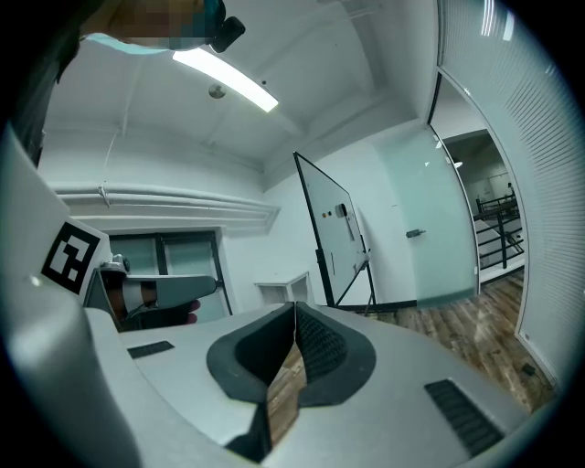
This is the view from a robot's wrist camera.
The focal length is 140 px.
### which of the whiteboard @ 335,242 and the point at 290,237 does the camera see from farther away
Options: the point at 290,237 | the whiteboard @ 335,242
the point at 290,237

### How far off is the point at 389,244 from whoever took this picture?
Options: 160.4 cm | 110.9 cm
160.4 cm

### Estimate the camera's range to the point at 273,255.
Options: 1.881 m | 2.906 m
2.906 m

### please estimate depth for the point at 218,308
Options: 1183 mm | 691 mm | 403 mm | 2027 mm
2027 mm

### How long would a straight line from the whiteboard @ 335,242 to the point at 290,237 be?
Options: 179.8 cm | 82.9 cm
179.8 cm

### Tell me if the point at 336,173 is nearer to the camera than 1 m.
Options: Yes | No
No

